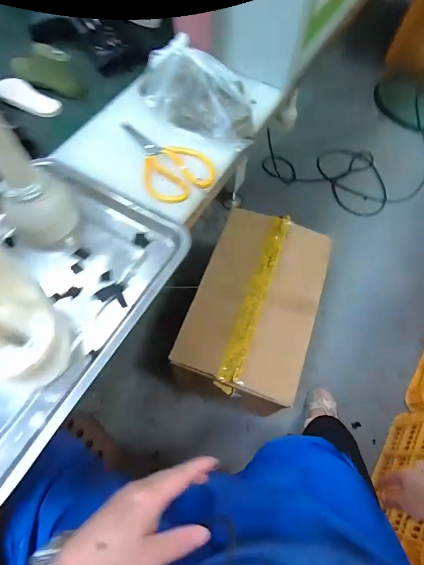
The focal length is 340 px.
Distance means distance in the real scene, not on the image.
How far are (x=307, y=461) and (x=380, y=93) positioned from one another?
2.109m

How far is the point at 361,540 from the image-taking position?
1.303 feet

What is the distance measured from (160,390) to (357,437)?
883 millimetres

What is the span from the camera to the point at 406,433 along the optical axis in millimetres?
1009

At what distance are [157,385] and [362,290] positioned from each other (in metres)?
0.976

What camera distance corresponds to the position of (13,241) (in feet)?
1.565

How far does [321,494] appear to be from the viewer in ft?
1.589

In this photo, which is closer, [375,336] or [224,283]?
[224,283]

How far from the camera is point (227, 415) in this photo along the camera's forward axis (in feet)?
3.656

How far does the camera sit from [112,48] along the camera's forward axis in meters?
0.718

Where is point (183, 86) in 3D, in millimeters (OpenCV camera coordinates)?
(-46, -314, 549)

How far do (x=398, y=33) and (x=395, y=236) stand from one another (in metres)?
1.375

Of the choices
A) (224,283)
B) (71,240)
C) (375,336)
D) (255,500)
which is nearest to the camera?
(255,500)

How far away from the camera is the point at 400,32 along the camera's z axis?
1.978 metres

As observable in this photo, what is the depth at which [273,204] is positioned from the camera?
1.521 meters

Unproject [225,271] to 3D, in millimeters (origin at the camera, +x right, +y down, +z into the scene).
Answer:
(39, -32, 1019)

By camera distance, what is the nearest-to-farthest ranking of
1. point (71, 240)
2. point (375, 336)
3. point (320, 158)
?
point (71, 240), point (375, 336), point (320, 158)

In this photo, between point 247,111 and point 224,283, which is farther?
point 224,283

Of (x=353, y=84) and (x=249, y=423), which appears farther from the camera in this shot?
(x=353, y=84)

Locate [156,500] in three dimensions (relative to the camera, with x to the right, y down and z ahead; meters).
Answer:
(-0.047, 0.185, 0.290)

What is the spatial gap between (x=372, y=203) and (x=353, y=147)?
31.1 centimetres

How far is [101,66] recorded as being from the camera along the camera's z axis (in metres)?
0.722

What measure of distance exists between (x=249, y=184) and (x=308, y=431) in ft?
3.456
